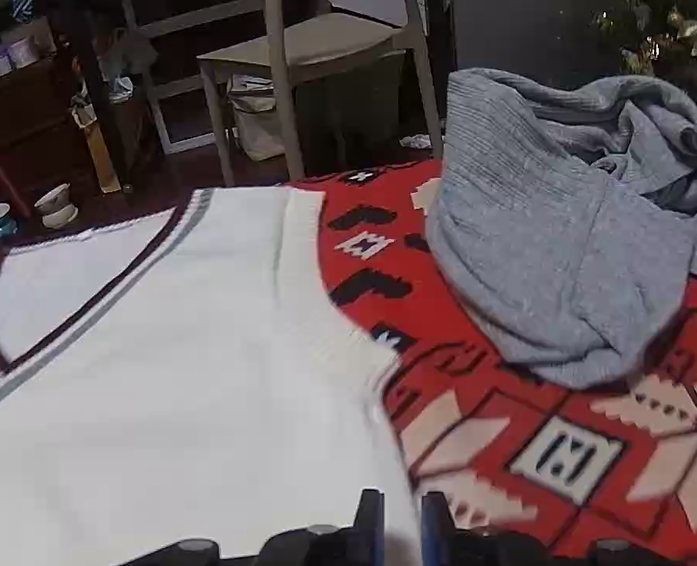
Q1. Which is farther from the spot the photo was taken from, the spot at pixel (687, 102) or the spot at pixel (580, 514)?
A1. The spot at pixel (687, 102)

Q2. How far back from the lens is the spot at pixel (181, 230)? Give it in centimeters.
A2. 37.7 centimeters

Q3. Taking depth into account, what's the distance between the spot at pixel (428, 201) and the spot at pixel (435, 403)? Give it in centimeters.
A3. 16.7 centimeters

